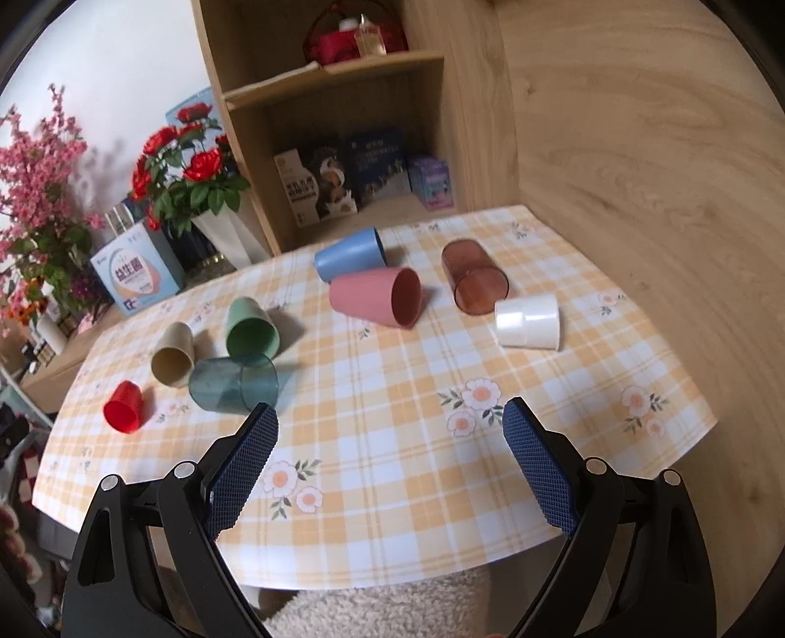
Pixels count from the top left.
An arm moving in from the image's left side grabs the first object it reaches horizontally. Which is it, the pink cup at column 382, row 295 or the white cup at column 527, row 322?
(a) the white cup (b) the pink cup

b

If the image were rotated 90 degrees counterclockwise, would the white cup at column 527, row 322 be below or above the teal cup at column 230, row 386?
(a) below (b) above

b

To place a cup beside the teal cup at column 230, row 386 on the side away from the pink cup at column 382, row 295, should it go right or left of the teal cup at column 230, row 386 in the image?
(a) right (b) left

b

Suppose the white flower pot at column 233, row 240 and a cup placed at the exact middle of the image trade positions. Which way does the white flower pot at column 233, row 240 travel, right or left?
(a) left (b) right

b

